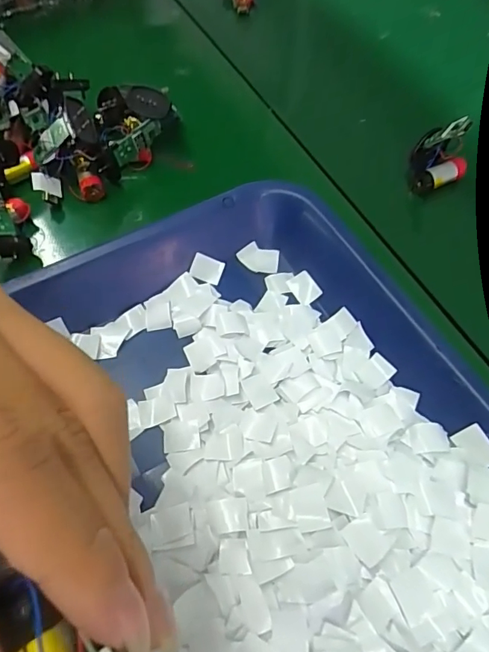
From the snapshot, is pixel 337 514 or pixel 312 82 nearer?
pixel 337 514

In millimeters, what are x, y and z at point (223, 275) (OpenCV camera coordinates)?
(-13, -32, 302)

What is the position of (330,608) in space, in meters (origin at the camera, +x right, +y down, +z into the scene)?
(0.036, 0.119, 0.199)

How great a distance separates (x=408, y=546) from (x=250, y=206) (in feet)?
0.68

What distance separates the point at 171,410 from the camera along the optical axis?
252mm

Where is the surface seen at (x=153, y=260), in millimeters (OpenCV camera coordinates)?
(-55, -40, 286)

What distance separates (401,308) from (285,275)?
0.08m

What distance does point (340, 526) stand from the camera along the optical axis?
214 mm

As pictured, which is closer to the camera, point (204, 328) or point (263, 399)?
point (263, 399)

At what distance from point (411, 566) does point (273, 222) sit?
0.670 feet

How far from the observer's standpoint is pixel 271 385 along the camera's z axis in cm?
25.9

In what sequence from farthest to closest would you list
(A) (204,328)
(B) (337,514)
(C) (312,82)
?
1. (C) (312,82)
2. (A) (204,328)
3. (B) (337,514)

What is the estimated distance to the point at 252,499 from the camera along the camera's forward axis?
0.740 feet

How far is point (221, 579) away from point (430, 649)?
0.09 m

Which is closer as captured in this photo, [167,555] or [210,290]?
[167,555]

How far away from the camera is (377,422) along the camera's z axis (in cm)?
24.2

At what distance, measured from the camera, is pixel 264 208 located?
30.0 centimetres

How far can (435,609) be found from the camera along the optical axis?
0.643 ft

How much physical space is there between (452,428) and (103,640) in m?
0.20

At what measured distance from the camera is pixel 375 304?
0.27 metres

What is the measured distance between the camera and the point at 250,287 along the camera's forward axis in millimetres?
298

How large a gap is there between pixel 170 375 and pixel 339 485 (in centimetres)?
10.7

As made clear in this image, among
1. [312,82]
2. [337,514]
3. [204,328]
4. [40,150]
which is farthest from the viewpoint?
[312,82]
